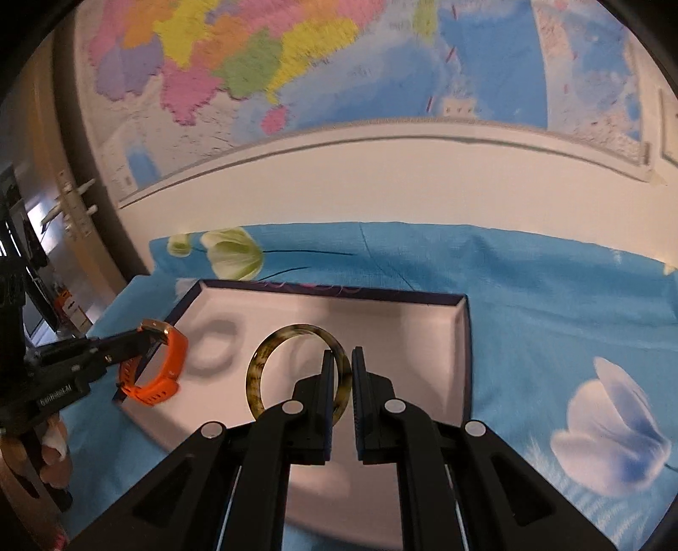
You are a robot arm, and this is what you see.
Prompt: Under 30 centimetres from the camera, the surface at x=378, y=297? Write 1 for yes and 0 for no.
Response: 1

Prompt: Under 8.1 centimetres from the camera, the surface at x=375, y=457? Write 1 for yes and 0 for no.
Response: 1

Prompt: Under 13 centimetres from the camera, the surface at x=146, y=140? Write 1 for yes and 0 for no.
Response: 0

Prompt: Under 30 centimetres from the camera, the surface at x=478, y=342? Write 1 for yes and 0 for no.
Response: 1

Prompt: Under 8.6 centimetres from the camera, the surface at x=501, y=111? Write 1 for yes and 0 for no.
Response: 0

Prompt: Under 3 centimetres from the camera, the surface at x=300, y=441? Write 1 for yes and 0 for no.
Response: 0

